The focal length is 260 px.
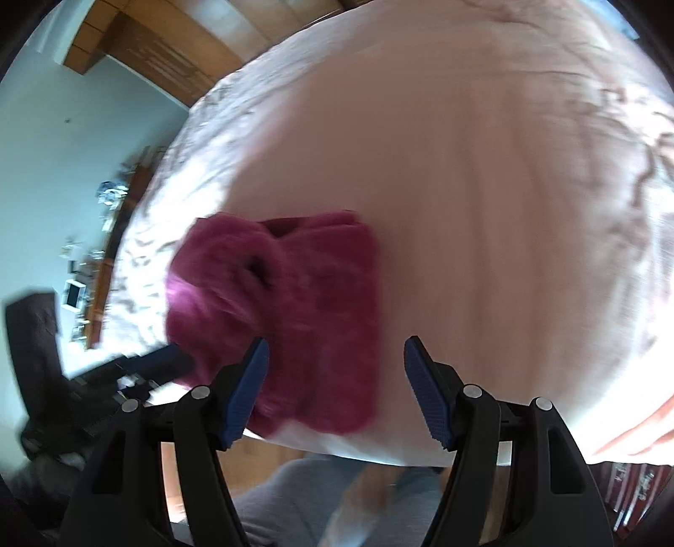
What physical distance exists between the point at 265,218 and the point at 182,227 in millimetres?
358

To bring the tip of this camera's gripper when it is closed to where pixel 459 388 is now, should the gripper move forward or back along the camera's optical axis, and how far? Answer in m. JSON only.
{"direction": "back", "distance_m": 0.046}

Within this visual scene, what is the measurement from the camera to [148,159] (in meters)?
2.14

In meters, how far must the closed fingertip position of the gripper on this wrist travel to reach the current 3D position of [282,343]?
0.09

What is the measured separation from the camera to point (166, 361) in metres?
0.16

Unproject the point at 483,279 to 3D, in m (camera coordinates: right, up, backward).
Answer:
(0.137, -0.002, -0.210)

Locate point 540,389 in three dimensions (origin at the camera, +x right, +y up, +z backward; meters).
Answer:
(0.183, -0.099, -0.157)

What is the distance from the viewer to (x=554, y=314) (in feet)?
0.55

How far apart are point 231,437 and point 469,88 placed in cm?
44.0

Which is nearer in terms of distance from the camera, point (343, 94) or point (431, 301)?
point (431, 301)

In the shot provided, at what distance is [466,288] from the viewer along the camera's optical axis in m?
0.22

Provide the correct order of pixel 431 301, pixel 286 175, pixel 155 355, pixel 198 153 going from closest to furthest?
pixel 155 355, pixel 431 301, pixel 286 175, pixel 198 153

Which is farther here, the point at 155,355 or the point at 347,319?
the point at 347,319

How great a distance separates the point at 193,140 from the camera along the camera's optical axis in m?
0.96

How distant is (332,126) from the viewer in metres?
0.36

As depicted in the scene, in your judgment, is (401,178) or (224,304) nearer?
(224,304)

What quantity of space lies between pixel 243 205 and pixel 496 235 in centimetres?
38.4

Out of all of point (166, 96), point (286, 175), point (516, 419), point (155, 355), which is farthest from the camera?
point (166, 96)

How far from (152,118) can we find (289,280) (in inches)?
144.33

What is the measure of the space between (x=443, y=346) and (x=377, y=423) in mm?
103

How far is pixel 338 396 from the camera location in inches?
8.42

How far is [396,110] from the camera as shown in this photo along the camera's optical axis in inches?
12.16

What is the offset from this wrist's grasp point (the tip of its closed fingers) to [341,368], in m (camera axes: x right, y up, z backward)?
(0.006, -0.045, -0.092)

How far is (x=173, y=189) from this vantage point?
691 mm

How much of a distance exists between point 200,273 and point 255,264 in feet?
0.16

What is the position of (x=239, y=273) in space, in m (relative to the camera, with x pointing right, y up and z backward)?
(-0.076, 0.003, -0.201)

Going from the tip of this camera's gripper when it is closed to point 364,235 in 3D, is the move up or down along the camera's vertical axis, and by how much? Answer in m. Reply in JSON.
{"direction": "up", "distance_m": 0.077}
